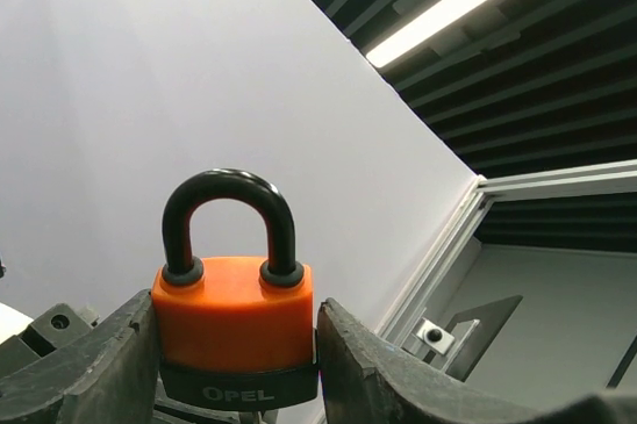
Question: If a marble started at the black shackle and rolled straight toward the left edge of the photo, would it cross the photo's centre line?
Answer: No

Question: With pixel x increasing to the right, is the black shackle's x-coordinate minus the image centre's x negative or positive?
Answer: Negative

